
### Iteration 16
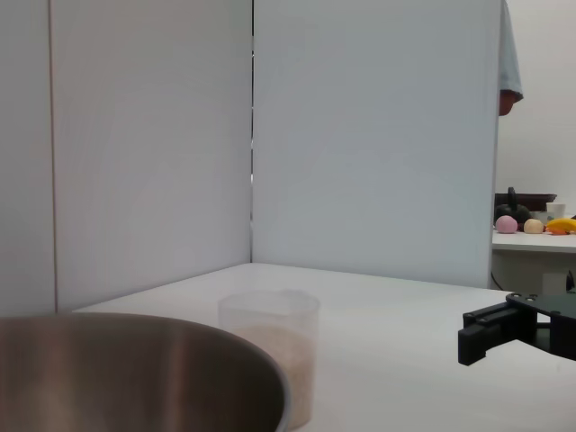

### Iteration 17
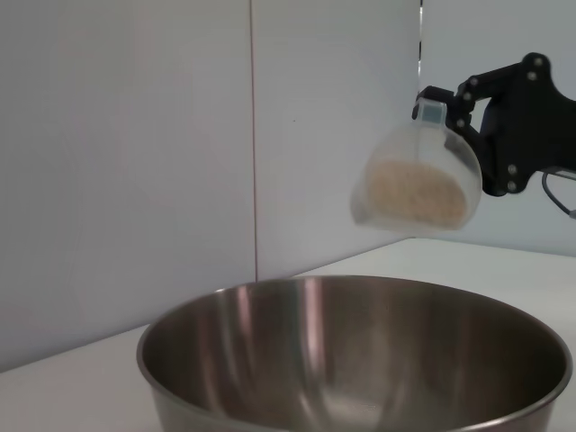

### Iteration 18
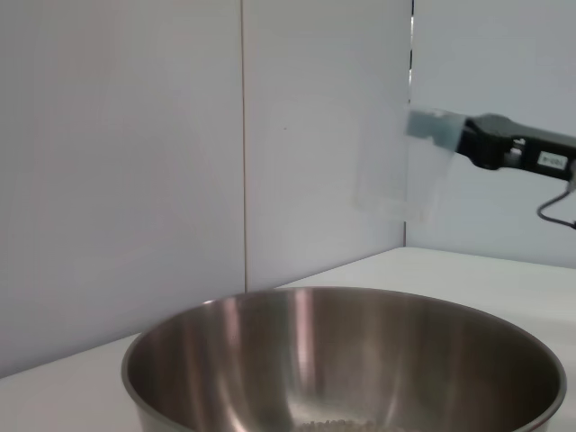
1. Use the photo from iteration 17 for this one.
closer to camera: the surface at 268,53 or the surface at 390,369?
the surface at 390,369
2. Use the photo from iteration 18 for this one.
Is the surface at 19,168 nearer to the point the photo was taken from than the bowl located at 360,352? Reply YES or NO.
NO
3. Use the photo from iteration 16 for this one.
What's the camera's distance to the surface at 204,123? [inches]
32.2 in
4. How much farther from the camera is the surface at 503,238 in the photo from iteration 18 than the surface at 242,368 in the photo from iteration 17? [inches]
19.7 in
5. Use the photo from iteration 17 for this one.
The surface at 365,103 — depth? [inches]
32.0 in
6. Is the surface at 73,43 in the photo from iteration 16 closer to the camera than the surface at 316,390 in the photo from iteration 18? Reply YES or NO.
NO
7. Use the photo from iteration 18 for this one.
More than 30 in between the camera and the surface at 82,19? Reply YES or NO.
NO
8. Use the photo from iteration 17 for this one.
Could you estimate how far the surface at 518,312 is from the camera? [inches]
12.0 in
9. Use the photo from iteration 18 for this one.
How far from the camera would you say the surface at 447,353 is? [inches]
13.2 in
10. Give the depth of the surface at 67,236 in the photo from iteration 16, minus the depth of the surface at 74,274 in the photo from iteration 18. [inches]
4.6 in
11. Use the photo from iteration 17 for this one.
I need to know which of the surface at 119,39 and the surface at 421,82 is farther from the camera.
the surface at 421,82
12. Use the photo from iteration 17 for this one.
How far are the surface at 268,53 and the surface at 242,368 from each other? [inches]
16.8 in
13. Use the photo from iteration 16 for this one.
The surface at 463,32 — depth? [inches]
29.3 in
